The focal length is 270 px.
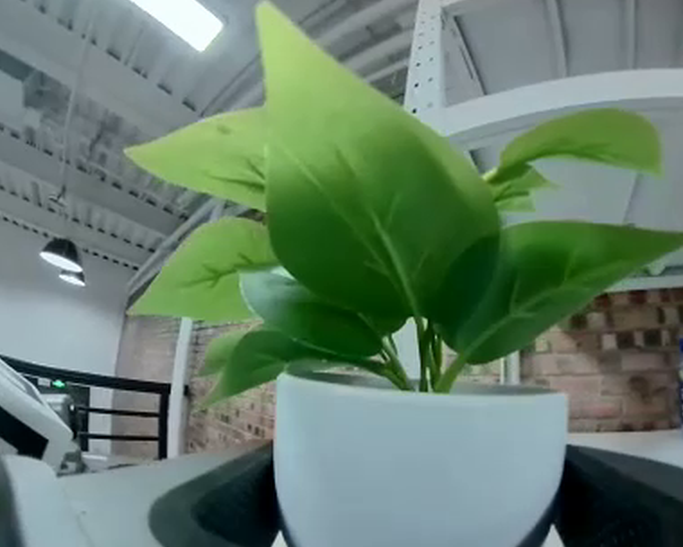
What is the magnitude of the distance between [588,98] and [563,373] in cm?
67.1

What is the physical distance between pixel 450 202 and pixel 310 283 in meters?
0.04

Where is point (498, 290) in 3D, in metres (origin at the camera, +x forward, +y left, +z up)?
(0.065, -0.042, -0.004)

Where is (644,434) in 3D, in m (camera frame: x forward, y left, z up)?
(0.287, -0.648, -0.351)

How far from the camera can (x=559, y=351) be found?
550 millimetres

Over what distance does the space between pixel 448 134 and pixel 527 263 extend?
0.822ft

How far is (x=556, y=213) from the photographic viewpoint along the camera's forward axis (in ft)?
1.16

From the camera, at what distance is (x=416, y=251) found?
0.07 m

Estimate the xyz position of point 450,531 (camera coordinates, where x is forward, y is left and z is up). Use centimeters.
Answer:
(3.8, -1.9, -5.4)

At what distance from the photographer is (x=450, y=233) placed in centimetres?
6.8

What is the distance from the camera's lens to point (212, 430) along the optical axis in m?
1.60

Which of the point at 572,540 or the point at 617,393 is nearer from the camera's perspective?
the point at 572,540

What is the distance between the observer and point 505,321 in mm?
64

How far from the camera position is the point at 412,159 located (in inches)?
2.61

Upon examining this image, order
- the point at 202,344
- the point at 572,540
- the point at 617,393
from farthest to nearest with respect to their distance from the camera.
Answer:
the point at 202,344 > the point at 617,393 > the point at 572,540

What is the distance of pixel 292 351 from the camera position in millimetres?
92

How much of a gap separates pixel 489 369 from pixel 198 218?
2.99 m

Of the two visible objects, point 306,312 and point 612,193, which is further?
point 612,193

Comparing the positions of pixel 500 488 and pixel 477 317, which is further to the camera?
pixel 477 317

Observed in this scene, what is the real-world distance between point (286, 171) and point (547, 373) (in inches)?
31.17

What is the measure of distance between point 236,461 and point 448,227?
0.09m

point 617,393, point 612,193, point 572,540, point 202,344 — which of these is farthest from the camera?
point 202,344

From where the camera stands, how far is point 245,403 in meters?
1.41
